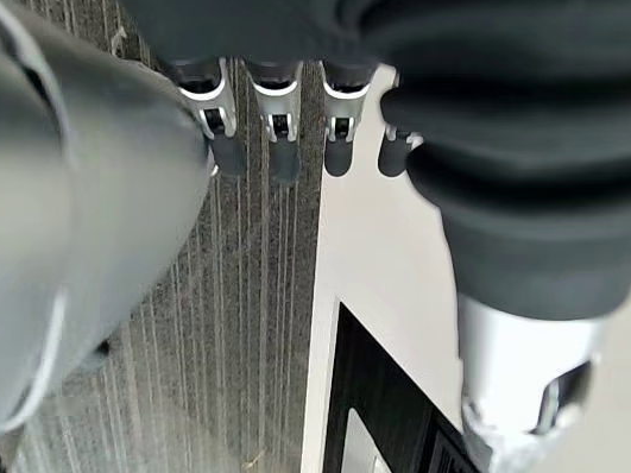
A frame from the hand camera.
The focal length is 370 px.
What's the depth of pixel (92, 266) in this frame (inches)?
3.1

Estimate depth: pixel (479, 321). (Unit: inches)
2.4

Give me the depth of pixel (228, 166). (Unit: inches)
6.4

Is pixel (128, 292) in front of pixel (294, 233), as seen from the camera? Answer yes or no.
yes

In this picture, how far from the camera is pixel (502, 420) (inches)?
2.6

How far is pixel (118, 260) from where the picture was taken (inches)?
3.5

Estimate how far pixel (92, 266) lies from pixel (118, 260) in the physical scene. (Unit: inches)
0.4

